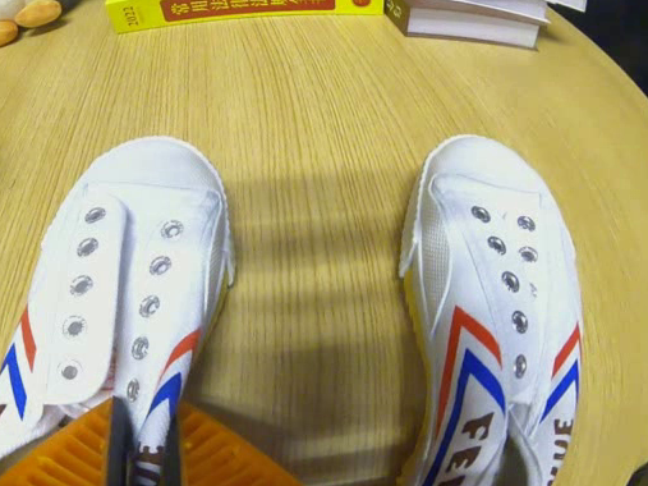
proximity winner point (x=74, y=22) vs point (x=24, y=287) - point (x=24, y=287)
farthest of point (x=399, y=35) and point (x=386, y=163) - point (x=399, y=35)
depth reading for point (x=225, y=340) - 18.2 centimeters
measured depth of point (x=258, y=86) - 28.7 centimeters
point (x=343, y=78) distance to camera - 29.8 centimeters
d(point (x=399, y=35), point (x=74, y=22)) - 35.1 centimeters
